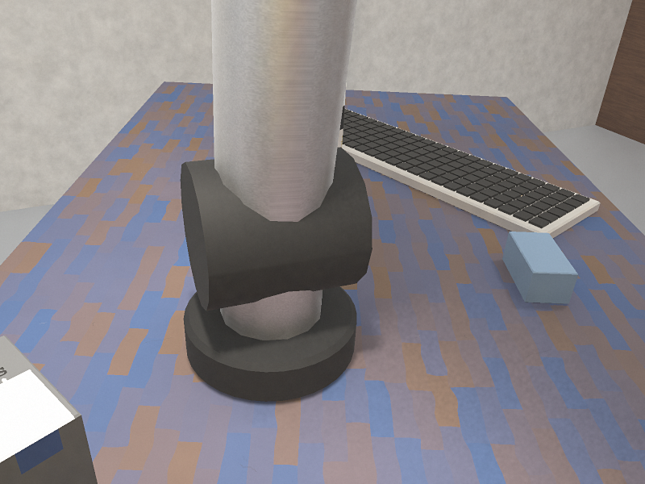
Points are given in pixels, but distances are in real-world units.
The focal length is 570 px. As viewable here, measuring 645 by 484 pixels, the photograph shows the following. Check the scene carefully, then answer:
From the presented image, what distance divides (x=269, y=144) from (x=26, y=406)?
0.564ft

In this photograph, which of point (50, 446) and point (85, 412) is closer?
point (50, 446)

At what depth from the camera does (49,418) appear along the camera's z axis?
218 millimetres

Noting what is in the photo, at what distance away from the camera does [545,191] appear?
2.240ft

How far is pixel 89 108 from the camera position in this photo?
2.429 meters

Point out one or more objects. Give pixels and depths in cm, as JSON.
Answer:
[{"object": "block", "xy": [538, 268], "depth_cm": 50.1}, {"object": "keyboard", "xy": [463, 178], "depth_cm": 70.8}]

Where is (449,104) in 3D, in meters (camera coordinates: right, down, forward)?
(0.231, -0.250, 1.037)

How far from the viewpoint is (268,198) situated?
33.6 cm

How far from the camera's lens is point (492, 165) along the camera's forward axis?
74.6 centimetres

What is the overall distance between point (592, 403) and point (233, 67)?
0.336 m

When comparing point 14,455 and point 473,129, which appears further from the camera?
point 473,129

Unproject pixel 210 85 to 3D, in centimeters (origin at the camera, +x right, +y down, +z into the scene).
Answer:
(-20.9, -29.2, 106.9)

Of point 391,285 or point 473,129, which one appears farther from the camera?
point 473,129

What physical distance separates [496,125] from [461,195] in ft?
1.092

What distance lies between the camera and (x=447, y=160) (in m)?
0.753

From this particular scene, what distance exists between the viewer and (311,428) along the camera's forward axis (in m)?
0.377

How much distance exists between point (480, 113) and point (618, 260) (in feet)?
1.583

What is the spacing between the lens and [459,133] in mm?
901
